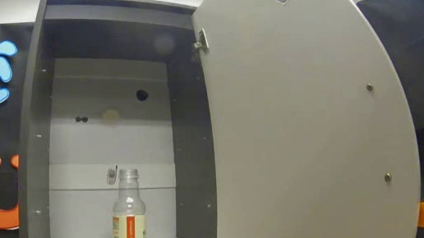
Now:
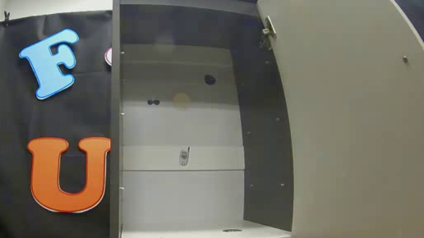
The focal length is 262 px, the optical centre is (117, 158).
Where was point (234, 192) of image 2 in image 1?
[165, 211]
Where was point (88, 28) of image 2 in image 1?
[26, 40]
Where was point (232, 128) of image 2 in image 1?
[164, 145]
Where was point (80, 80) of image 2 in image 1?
[15, 95]
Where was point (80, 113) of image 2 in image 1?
[12, 129]
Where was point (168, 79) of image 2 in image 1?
[97, 94]
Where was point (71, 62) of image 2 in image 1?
[8, 76]
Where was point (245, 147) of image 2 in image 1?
[175, 164]
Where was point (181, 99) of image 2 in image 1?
[109, 116]
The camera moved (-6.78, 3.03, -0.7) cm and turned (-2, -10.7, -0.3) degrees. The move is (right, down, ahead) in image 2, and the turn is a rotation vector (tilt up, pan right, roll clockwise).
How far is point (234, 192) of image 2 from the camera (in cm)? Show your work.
In image 1: (165, 211)
Lens distortion: too large to triangulate
Estimated depth: about 68.3 cm
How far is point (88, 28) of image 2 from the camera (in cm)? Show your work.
In image 1: (26, 40)
Lens distortion: too large to triangulate
Estimated depth: about 101.1 cm
